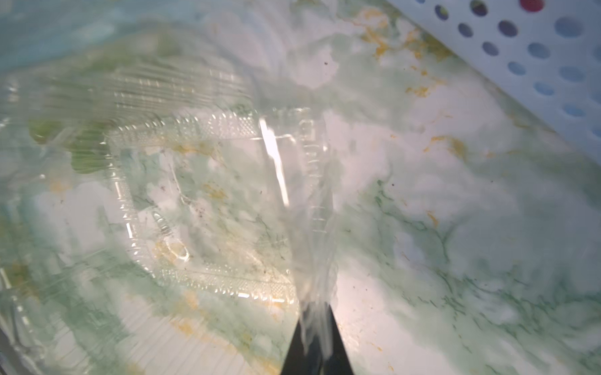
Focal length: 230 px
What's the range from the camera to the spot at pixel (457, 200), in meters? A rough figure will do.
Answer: 0.13m
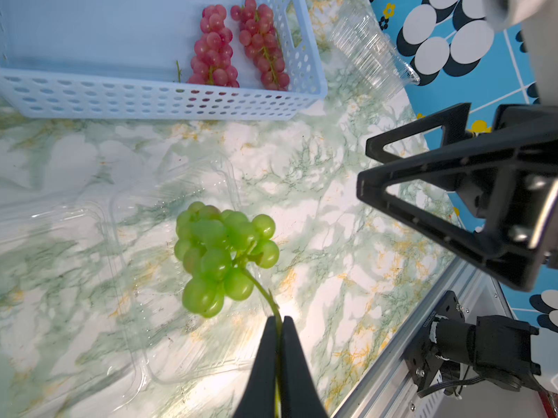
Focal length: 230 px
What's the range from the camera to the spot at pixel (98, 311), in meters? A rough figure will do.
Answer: 0.23m
